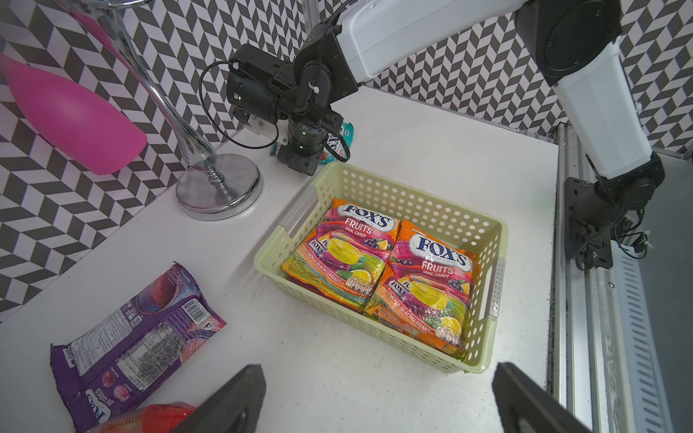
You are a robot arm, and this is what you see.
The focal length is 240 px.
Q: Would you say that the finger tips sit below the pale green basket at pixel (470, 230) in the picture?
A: yes
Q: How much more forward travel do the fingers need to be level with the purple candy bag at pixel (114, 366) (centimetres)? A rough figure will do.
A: 13 centimetres
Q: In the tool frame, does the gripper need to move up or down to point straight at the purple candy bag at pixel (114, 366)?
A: down
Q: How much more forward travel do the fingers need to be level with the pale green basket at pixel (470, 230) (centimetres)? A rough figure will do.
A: 27 centimetres
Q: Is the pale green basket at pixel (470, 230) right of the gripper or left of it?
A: right
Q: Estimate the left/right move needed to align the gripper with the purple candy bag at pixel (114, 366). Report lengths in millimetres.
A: left 302 millimetres
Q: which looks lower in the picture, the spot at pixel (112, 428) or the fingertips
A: the spot at pixel (112, 428)
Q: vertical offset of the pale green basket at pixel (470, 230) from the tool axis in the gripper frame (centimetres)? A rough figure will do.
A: down 8 centimetres
